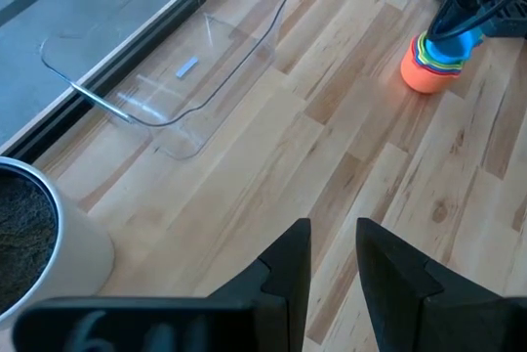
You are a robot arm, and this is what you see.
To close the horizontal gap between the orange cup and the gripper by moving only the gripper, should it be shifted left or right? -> Right.
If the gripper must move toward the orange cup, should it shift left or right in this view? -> Right.
